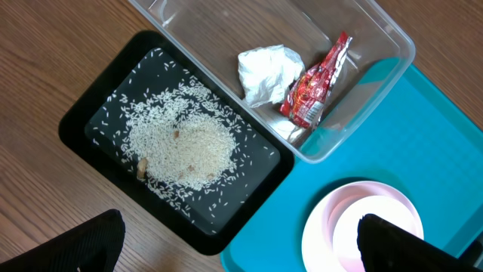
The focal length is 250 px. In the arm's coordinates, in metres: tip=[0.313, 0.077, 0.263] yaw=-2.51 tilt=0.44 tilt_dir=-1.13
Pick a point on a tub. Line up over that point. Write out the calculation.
Tub: at (392, 38)
Going straight down, the gripper lands at: (225, 155)
Gap right in the image ≈ 0.186 m
Gap up in the image ≈ 0.144 m
Image right, in the arm's axes = (cos(yaw), sin(yaw)) = (cos(-2.51), sin(-2.51)) = (-0.807, -0.590)
Image up, in the arm's axes = (-sin(yaw), cos(yaw)) = (0.590, -0.807)
Move = gap right · image right + gap up · image up = 0.186 · (-0.807, -0.590) + 0.144 · (0.590, -0.807) = (-0.065, -0.226) m
Target = tip + move = (0.313, 0.077) + (-0.065, -0.226) = (0.248, -0.149) m
Length of the move = √((-0.065)² + (-0.226)²) = 0.235 m
Lined up to begin with (within 0.02 m)? 0.235 ≥ 0.02, so no
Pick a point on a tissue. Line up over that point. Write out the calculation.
Tissue: at (268, 69)
Going straight down, the gripper lands at: (225, 155)
Gap right in the image ≈ 0.051 m
Gap up in the image ≈ 0.114 m
Image right, in the arm's axes = (cos(yaw), sin(yaw)) = (cos(-2.51), sin(-2.51)) = (-0.807, -0.590)
Image up, in the arm's axes = (-sin(yaw), cos(yaw)) = (0.590, -0.807)
Move = gap right · image right + gap up · image up = 0.051 · (-0.807, -0.590) + 0.114 · (0.590, -0.807) = (0.026, -0.122) m
Target = tip + move = (0.313, 0.077) + (0.026, -0.122) = (0.339, -0.045) m
Length of the move = √(0.026² + (-0.122)²) = 0.125 m
Lined up to begin with (within 0.02 m)? 0.125 ≥ 0.02, so no
